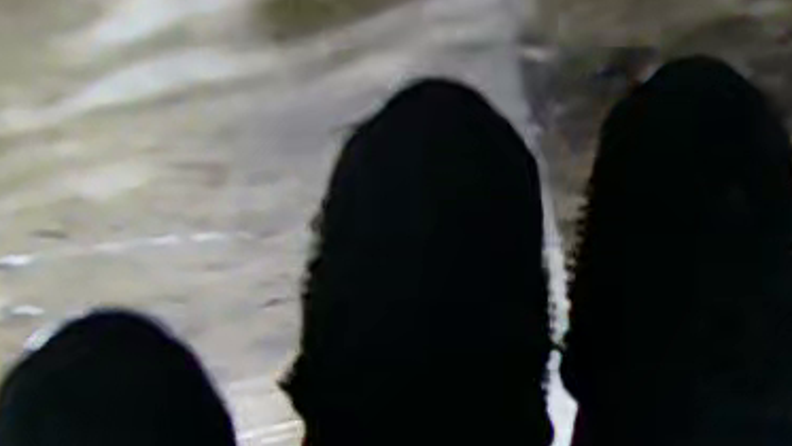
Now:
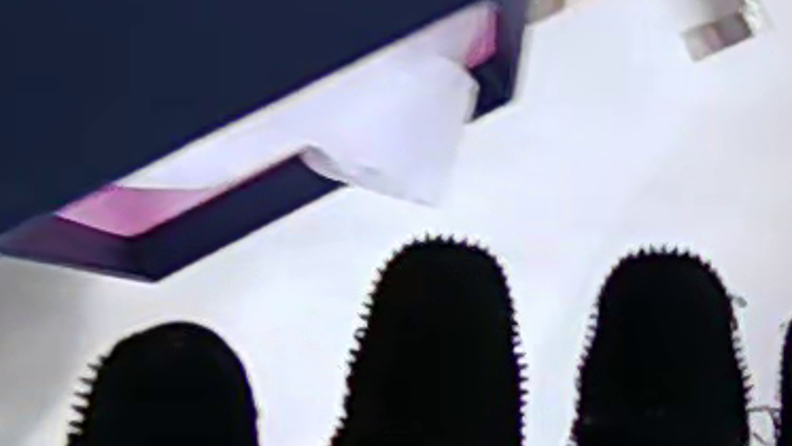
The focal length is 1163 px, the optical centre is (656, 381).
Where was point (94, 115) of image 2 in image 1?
out of view
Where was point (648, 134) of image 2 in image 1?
out of view
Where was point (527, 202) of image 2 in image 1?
out of view
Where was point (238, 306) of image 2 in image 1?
out of view
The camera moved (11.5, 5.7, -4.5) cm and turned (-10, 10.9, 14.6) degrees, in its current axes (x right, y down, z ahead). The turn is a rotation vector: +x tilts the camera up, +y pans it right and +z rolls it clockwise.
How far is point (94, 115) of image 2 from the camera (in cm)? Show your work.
In image 1: out of view, so can't triangulate
Estimated depth ≈ 22.9 cm
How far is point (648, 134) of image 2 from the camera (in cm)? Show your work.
In image 1: out of view, so can't triangulate
Estimated depth ≈ 67.5 cm
